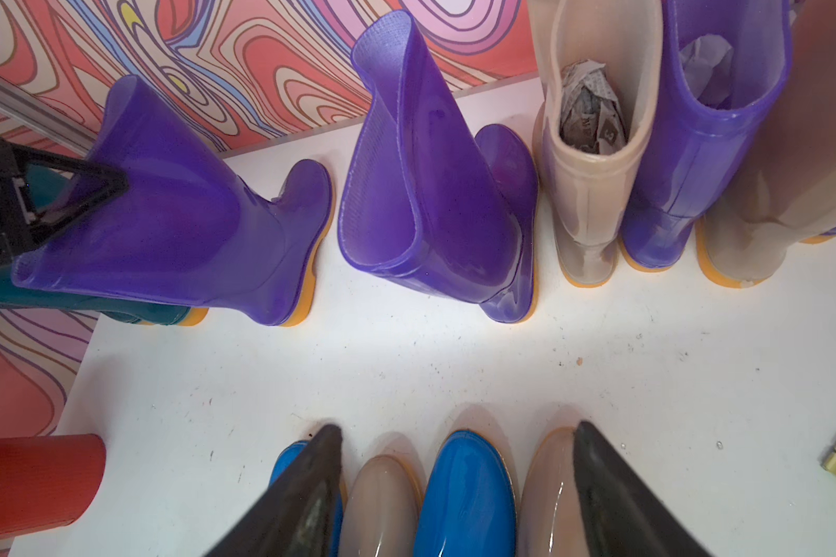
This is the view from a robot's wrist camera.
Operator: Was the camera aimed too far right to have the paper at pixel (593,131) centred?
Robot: No.
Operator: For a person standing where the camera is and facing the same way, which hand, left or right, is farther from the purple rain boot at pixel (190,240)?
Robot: Right.
